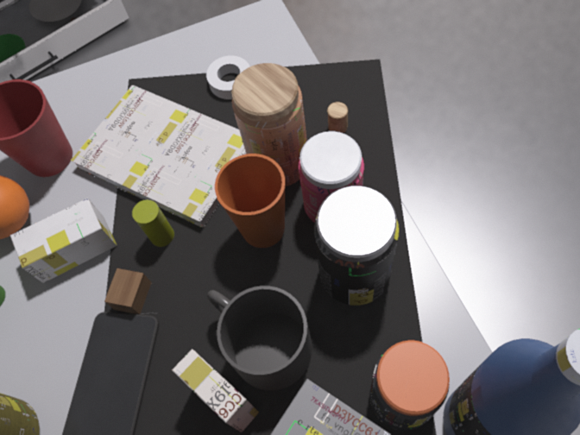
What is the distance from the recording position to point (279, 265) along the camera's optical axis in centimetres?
67.0

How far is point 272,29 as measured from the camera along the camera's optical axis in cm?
83.9

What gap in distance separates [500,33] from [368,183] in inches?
46.68

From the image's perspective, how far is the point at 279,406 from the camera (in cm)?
59.8

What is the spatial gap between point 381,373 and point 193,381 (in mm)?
175

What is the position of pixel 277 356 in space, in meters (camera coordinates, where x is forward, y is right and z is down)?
(0.618, -0.013, 0.151)

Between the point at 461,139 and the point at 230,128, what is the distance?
928 millimetres

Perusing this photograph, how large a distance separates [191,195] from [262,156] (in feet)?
0.444

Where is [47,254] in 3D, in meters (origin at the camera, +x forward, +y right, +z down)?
(0.647, -0.269, 0.041)

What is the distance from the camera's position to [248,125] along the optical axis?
604 millimetres

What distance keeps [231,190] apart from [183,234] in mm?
103

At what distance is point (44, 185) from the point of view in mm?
750

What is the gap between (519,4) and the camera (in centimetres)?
168.9

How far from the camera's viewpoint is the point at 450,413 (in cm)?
53.7

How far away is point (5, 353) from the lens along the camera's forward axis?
654 mm

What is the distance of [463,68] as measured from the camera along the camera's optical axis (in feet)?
5.245

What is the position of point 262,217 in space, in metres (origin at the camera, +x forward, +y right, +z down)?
(0.592, -0.028, 0.000)

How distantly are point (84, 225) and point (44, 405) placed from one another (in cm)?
19.7
